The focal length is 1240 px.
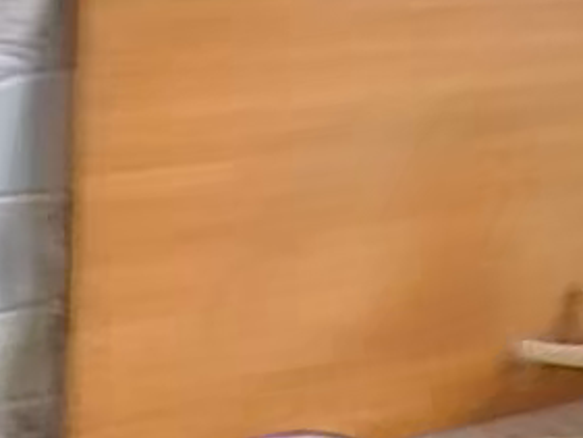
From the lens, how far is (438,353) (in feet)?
3.887

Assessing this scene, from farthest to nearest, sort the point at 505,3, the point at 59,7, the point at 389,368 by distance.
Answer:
the point at 389,368 > the point at 505,3 > the point at 59,7

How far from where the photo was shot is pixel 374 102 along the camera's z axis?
3.408ft

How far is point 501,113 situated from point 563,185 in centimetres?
13.3

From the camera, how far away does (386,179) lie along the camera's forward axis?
3.508 ft

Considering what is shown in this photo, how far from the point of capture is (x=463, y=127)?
1.074 meters

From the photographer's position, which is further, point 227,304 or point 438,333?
point 438,333

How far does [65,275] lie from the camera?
38.50 inches

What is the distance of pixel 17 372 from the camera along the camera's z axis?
100.5 centimetres

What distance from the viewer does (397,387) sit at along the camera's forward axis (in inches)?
45.82

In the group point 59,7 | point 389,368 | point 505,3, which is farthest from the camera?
point 389,368

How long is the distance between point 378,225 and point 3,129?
341 millimetres

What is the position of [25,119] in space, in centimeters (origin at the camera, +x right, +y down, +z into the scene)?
(-19.4, -7.3, 91.3)

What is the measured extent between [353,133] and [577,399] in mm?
399

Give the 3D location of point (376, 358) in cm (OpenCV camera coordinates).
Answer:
(7.8, 12.7, 113.6)

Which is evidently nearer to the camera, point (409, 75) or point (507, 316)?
point (409, 75)

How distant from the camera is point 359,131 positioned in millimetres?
1045

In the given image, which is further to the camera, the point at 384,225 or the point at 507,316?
the point at 507,316

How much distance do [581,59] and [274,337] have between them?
0.367 metres

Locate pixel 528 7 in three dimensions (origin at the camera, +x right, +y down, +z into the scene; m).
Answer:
(0.197, -0.176, 1.036)

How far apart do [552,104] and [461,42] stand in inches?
4.92

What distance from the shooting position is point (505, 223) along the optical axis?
45.05 inches

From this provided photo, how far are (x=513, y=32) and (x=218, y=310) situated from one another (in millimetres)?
340
